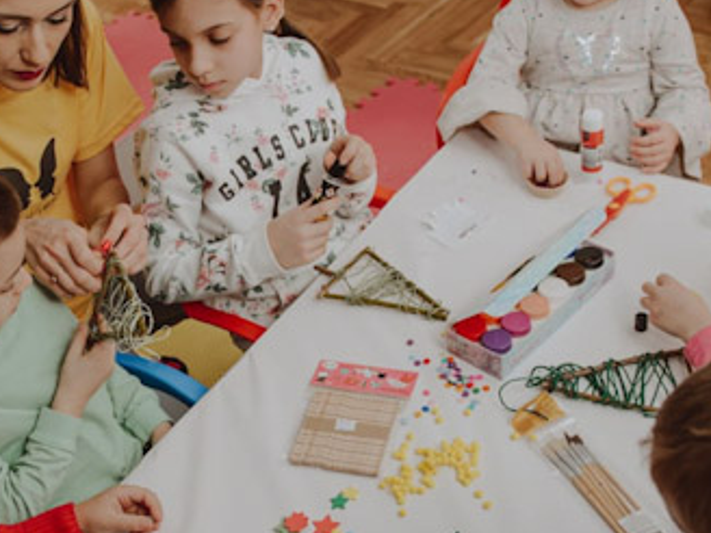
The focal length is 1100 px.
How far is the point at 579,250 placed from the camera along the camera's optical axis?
1.69 m

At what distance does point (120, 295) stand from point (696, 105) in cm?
116

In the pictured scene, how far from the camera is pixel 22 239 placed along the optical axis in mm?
1542

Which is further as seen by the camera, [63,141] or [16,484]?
[63,141]

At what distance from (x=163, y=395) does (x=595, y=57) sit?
3.50 feet

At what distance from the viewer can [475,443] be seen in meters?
1.44

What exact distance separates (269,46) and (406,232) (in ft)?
1.52

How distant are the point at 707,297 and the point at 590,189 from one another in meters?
0.32

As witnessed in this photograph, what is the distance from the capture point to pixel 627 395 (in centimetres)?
149

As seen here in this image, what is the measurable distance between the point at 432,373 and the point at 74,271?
58 centimetres

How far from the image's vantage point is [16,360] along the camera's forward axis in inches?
63.0

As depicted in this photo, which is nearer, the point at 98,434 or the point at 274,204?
the point at 98,434

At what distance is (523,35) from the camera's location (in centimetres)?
225

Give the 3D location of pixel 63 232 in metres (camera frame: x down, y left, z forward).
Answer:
(-0.05, 0.47, 1.73)

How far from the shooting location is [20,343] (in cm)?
161

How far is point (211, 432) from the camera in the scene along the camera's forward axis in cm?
149

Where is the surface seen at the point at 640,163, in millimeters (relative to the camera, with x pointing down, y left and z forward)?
(-178, -492, 2005)

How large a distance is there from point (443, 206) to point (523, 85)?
1.85 ft

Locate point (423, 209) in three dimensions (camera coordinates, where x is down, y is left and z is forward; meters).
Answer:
(-0.10, -0.11, 1.88)

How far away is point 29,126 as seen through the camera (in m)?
1.97

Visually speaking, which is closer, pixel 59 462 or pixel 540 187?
pixel 59 462
